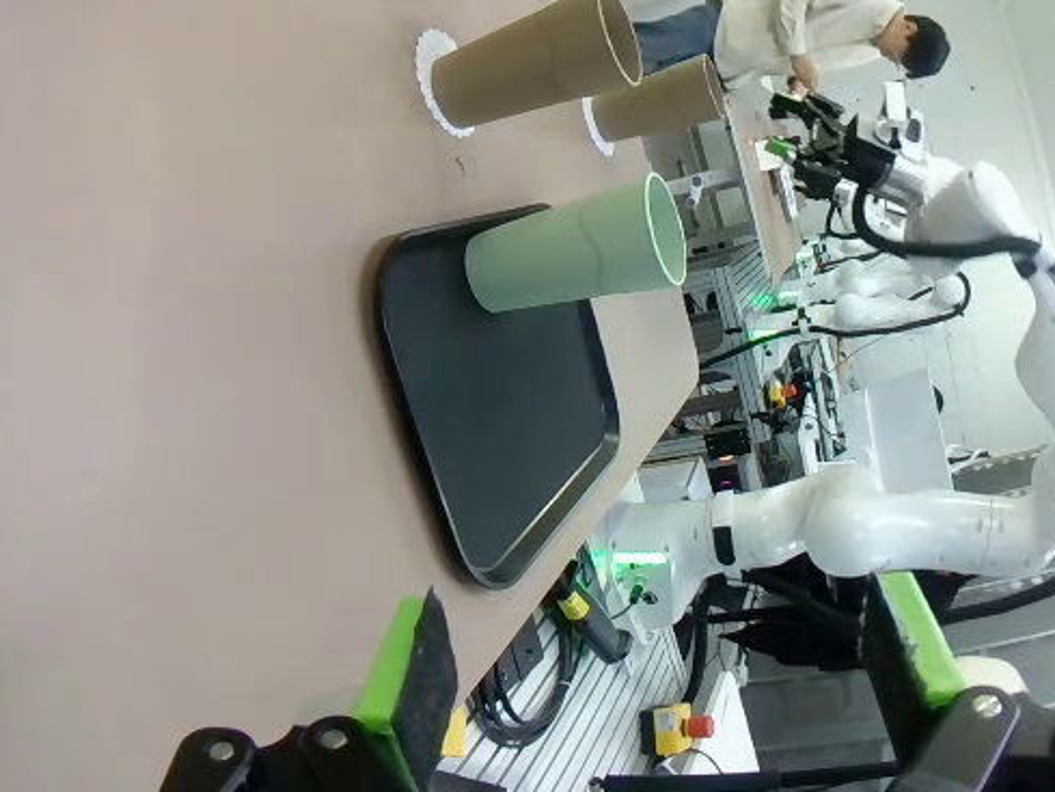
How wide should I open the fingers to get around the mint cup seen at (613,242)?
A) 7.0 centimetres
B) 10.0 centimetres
A
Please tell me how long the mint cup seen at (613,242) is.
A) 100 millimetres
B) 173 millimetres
B
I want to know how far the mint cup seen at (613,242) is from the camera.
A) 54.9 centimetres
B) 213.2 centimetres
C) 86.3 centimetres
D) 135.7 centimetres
A
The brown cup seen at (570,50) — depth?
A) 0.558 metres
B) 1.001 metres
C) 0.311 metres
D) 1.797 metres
A
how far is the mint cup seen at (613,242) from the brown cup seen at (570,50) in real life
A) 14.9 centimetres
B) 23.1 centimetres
A
